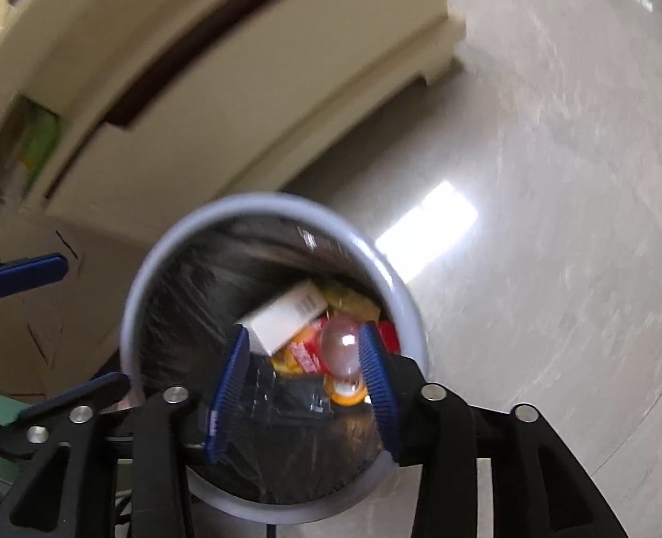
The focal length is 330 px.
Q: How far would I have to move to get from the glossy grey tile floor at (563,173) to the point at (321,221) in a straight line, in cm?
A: Straight-line distance, the glossy grey tile floor at (563,173) to the point at (321,221): 41.0 centimetres.
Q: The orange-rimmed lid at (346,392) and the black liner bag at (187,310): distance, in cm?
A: The orange-rimmed lid at (346,392) and the black liner bag at (187,310) sit about 17.2 centimetres from each other.
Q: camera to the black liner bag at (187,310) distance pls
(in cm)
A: In camera coordinates, the black liner bag at (187,310) has a depth of 27.7 centimetres.
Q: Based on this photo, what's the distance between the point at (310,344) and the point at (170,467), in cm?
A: A straight line from the point at (310,344) to the point at (170,467) would be 27.1 centimetres long.
